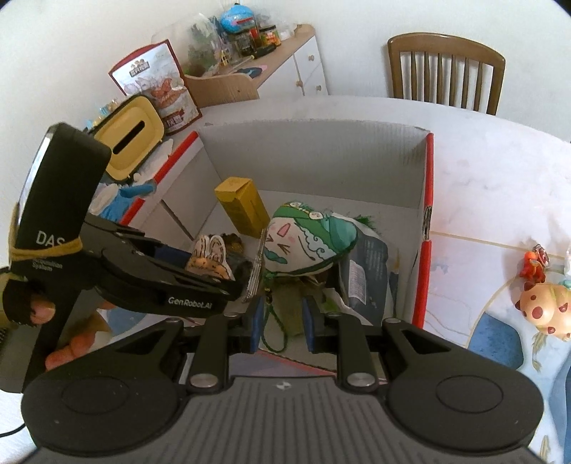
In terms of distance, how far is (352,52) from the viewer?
873mm

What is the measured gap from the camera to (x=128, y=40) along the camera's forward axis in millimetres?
520

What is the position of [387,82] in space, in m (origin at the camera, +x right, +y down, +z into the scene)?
(0.450, -0.652, 0.925)

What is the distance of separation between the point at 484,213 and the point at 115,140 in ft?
2.072

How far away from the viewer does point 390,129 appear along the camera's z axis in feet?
0.721

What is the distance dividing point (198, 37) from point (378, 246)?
2.804 ft

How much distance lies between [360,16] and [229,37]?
19.95 inches

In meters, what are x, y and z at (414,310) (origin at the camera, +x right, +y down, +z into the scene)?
(0.074, 0.040, 0.131)

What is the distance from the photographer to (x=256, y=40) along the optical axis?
75.6 centimetres

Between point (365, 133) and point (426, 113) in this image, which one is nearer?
point (365, 133)

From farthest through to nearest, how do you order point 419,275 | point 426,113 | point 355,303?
point 426,113 > point 355,303 > point 419,275

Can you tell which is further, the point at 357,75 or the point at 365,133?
the point at 357,75

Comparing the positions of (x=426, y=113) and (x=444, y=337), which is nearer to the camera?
(x=444, y=337)

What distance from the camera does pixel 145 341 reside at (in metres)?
0.073

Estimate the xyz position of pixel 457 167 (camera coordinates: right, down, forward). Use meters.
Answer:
(0.244, -0.097, 0.302)

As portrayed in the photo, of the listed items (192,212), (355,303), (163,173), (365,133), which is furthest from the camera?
(192,212)

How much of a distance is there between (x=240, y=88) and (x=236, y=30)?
18.97 inches

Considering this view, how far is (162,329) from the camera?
3.11 inches

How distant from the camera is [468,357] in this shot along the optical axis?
0.180 feet

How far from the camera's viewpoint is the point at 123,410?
40 mm

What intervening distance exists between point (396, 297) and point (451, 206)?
144 mm

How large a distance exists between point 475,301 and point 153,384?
0.884ft

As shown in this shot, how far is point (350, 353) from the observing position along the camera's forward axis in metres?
0.068
